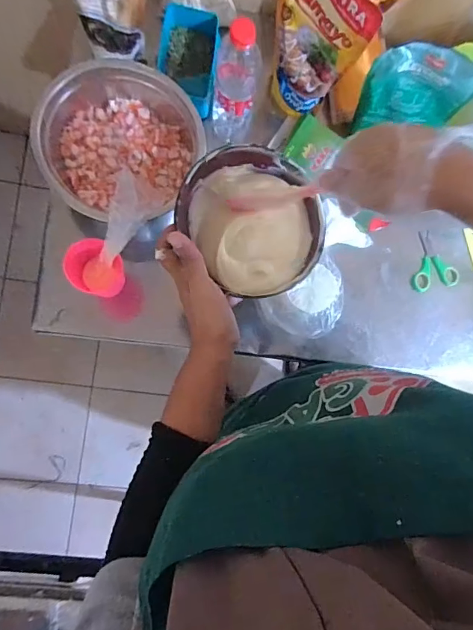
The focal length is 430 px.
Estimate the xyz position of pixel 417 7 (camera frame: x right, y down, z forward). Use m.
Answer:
(0.304, -0.504, 0.726)

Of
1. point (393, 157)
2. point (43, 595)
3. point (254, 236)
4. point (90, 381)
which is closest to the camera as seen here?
point (393, 157)

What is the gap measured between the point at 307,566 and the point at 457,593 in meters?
0.07

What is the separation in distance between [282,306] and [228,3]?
510mm

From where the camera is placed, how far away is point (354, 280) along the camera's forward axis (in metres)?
0.76

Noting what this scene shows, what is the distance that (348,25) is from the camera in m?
0.58

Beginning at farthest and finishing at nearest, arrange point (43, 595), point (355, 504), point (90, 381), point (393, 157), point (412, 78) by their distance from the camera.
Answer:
point (90, 381) > point (43, 595) > point (412, 78) > point (393, 157) > point (355, 504)

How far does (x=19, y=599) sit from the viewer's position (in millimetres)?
682

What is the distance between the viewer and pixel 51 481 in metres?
1.36

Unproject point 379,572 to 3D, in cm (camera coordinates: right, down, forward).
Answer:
(6.6, 11.8, 18.4)

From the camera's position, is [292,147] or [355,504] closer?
[355,504]

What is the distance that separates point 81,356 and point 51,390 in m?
0.14

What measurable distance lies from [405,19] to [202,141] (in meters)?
0.42

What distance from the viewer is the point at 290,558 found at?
0.20 m

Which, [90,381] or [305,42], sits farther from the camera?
[90,381]

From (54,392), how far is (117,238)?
954 millimetres

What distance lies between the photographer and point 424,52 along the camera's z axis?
0.56 metres

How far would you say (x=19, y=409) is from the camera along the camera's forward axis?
1384 mm

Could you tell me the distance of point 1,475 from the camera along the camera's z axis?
1.34 m

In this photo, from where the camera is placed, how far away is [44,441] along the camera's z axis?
1.38 meters

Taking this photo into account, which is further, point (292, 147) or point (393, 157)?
point (292, 147)

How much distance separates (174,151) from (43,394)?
99.1 cm

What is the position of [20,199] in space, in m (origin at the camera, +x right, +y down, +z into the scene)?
(-0.657, -0.349, 1.456)
